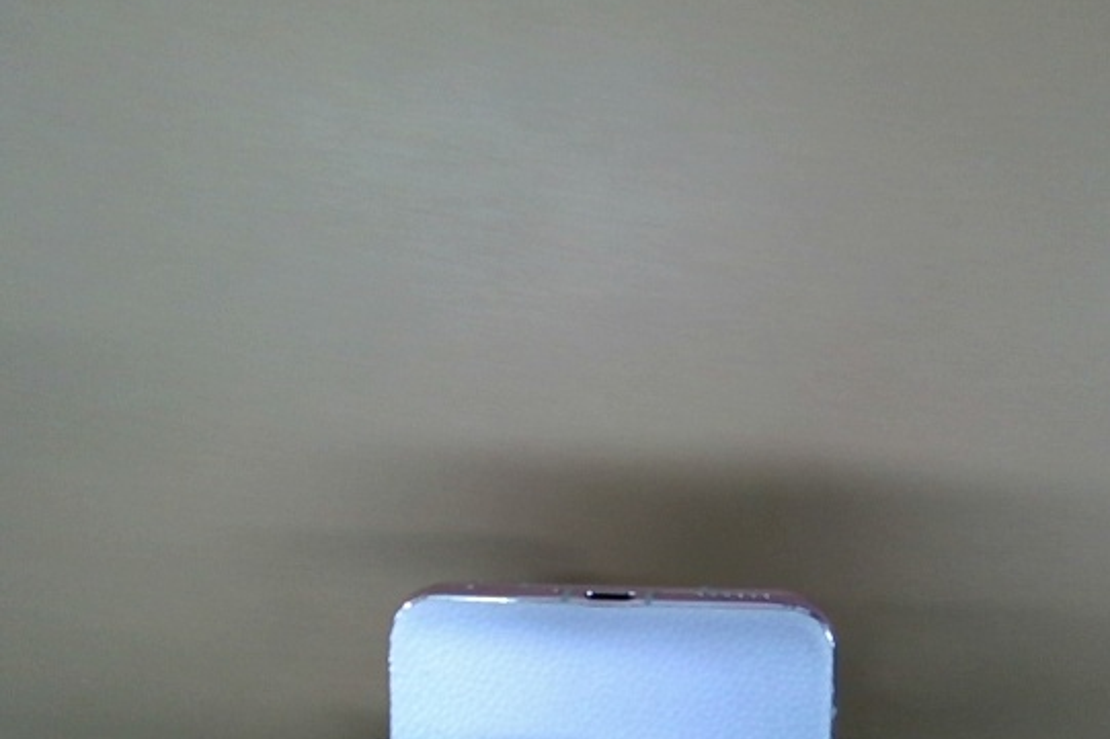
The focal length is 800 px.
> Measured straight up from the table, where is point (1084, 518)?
0.000m
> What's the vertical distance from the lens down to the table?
0.189m
